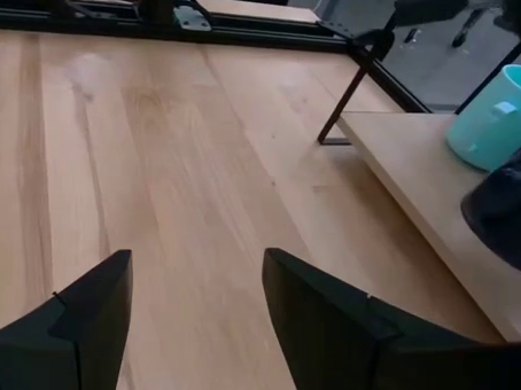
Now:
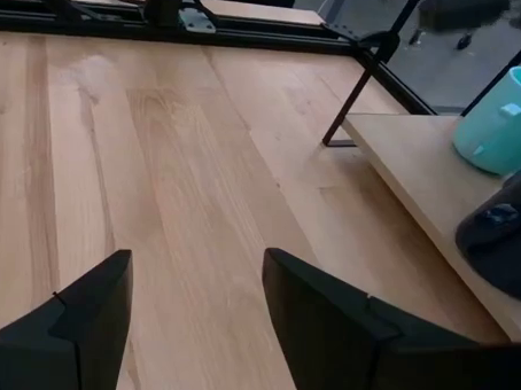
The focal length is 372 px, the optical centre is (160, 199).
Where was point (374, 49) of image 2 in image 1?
[369, 47]
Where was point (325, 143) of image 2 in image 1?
[320, 142]
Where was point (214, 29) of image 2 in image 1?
[209, 27]
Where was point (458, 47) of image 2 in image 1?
[453, 45]
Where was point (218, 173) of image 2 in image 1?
[213, 172]
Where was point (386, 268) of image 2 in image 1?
[380, 267]
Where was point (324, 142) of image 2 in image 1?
[318, 140]
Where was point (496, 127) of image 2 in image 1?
[489, 125]
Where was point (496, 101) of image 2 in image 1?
[489, 99]
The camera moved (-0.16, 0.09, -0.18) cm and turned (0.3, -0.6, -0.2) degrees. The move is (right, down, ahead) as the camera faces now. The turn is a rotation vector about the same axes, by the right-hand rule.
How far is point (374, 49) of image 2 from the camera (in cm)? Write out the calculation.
Match in image 1: (369, 47)
Lens distortion: small
With the camera's turn undone = (369, 47) rotated by (-0.3, 0.6, 0.2) degrees = (374, 49)
Disparity in x = 374 - 374 = 0 px, too small to triangulate
Depth by eye ≈ 65.6 cm
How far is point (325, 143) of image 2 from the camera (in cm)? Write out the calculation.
Match in image 1: (320, 142)
Lens distortion: small
With the camera's turn undone = (320, 142) rotated by (-0.3, 0.6, 0.2) degrees = (325, 144)
Disparity in y = 144 - 143 = 1 px, too small to triangulate
Depth by eye ≈ 46.8 cm
